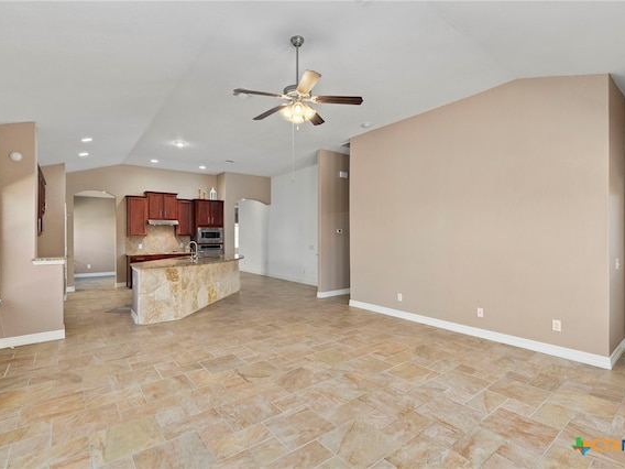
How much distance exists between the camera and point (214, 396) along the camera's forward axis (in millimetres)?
2819

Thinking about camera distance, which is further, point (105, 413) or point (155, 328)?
point (155, 328)

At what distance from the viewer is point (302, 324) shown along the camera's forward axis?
16.5 feet

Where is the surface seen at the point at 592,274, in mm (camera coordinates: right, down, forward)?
(2936, 421, 3482)

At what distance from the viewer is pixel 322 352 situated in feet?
12.6

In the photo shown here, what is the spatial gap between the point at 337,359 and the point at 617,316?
3.18 m

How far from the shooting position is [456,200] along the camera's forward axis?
462 centimetres

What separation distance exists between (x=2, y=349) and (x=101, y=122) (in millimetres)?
3095

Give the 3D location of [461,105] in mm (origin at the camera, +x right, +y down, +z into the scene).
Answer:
(2028, -1758, 4525)

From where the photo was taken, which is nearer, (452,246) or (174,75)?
(174,75)

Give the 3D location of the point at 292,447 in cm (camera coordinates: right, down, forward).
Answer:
(-13, 138, 216)

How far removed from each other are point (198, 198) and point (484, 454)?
8.66 meters

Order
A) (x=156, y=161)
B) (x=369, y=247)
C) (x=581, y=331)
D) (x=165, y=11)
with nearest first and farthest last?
1. (x=165, y=11)
2. (x=581, y=331)
3. (x=369, y=247)
4. (x=156, y=161)

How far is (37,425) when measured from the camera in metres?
2.40

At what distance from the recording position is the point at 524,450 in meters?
2.13

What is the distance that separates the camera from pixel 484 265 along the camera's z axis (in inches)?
170

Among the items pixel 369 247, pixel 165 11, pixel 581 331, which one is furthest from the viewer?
pixel 369 247

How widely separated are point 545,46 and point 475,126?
1.33 metres

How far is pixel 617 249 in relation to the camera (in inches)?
146

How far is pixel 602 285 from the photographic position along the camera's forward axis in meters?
3.42

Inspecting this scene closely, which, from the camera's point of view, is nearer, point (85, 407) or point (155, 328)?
point (85, 407)

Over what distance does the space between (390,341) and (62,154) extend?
656cm

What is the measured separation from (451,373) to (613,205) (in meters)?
2.50
